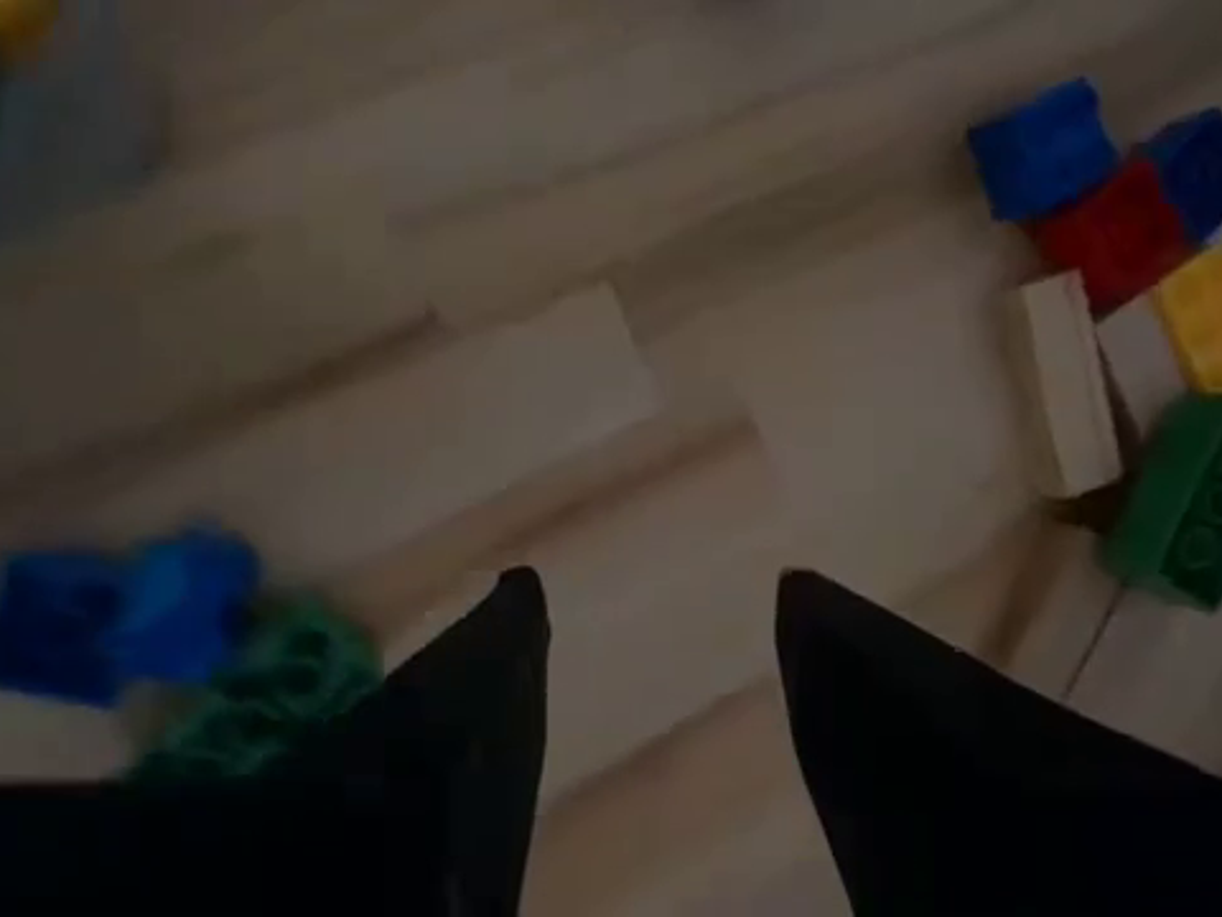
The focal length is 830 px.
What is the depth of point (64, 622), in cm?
19.1
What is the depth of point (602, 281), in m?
0.24
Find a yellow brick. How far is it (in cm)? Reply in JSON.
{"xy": [1202, 296], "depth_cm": 27.5}
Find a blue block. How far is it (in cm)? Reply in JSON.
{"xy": [1042, 151], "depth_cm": 25.4}
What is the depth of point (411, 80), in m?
0.23
